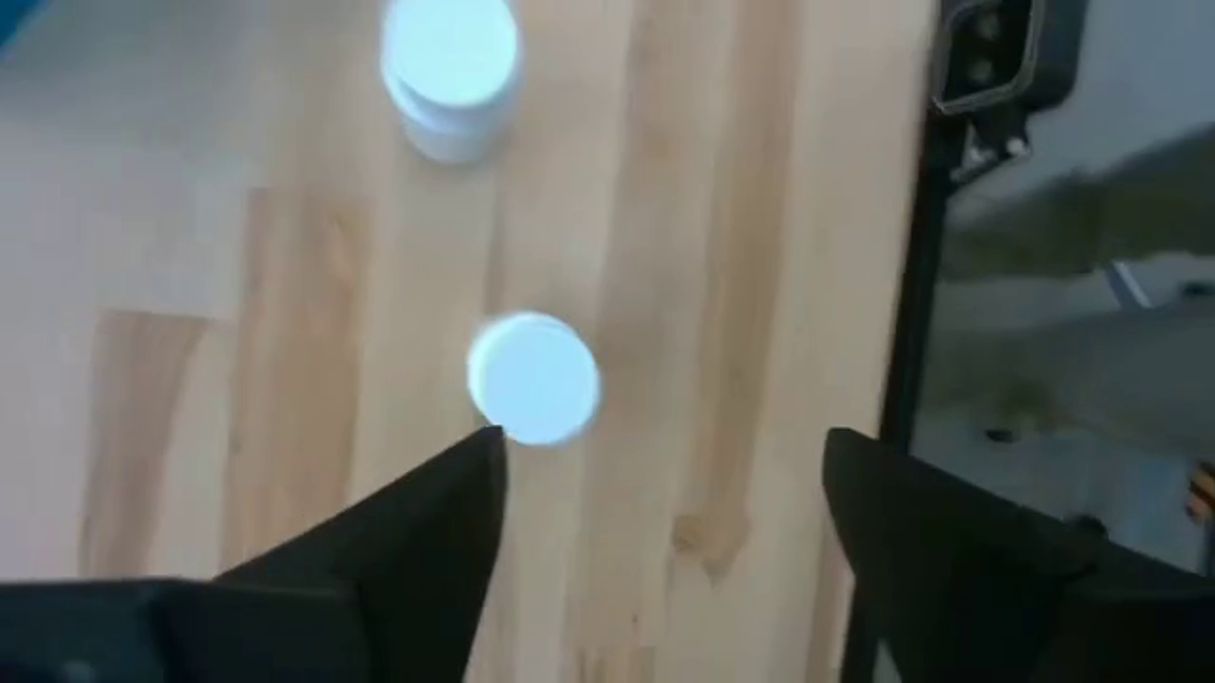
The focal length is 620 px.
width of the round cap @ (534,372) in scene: 0.041 metres
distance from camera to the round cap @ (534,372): 0.194 metres
